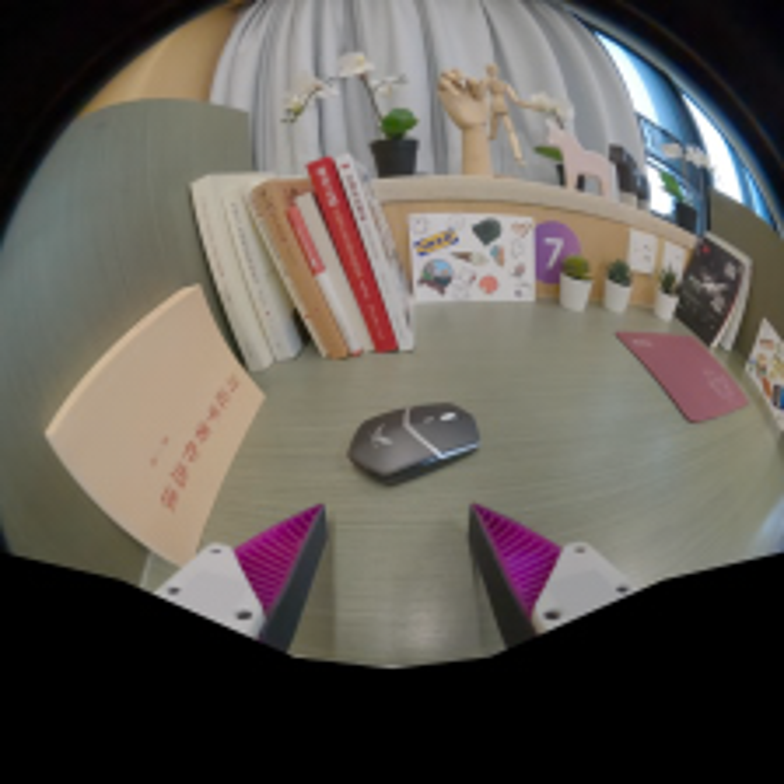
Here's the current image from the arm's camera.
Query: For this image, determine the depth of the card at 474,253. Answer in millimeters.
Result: approximately 450 mm
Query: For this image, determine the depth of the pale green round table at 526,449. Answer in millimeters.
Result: approximately 240 mm
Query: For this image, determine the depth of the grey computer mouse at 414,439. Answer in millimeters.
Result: approximately 227 mm
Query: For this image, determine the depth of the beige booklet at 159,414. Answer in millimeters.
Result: approximately 188 mm
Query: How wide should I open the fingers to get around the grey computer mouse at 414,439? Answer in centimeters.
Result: approximately 5.3 cm
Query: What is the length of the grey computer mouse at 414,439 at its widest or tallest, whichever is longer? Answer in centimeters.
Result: approximately 10.0 cm
